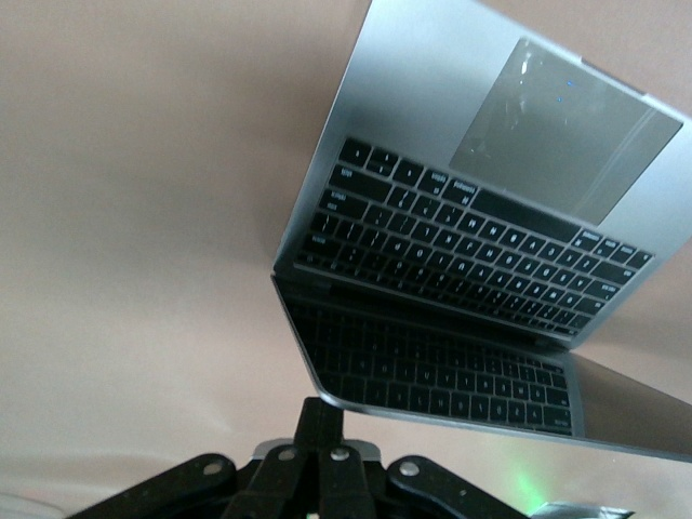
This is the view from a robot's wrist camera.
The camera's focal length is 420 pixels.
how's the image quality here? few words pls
soft, slightly hazy

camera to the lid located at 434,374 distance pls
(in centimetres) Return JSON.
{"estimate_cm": 23.9}

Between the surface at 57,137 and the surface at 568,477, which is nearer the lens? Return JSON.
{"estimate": "surface at 57,137"}

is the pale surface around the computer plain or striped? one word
plain

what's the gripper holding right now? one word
nothing

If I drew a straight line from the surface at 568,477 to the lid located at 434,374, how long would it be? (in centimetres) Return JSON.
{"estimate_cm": 49.9}

